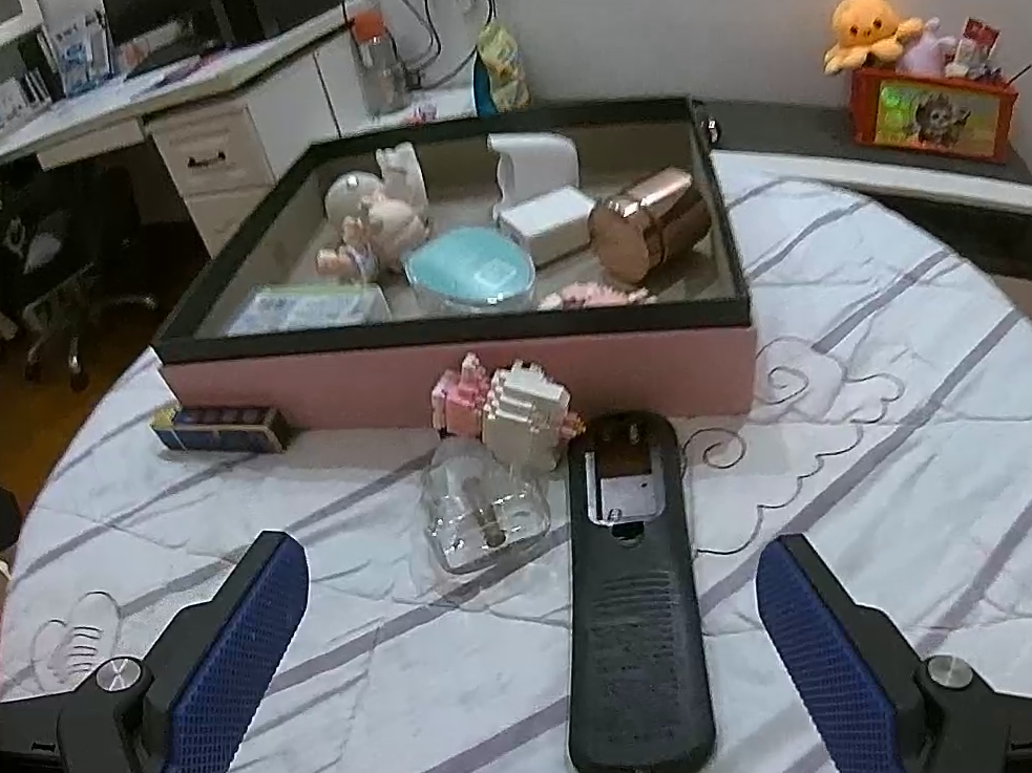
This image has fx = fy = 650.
Measured lengthwise in real life, which is shorter, the black remote or the red box at (963, 117)?
the black remote

Compared to the orange plush, is the black remote more to the left or to the right in this photo?
left

Relative to the red box at (963, 117), where is the orange plush at (864, 23) along the camera's left/right, up/down and forward/back axes? (Unit: mm)
left: 197 mm / up: 161 mm / forward: 0 mm

Is the copper cylinder narrow enough to grasp if the fingers open to 76 mm? (yes/no)
yes

Vertically in the image, from the copper cylinder to the orange plush: up or down?
up

Is the black remote closer to the camera than the orange plush? Answer closer if so, farther if not.
closer

In this photo, which way must the black remote travel vertically to reach the red box at (963, 117): up or down?
up

To bring the red box at (963, 117) to the copper cylinder, is the motion to the right or to the left in the image?
left

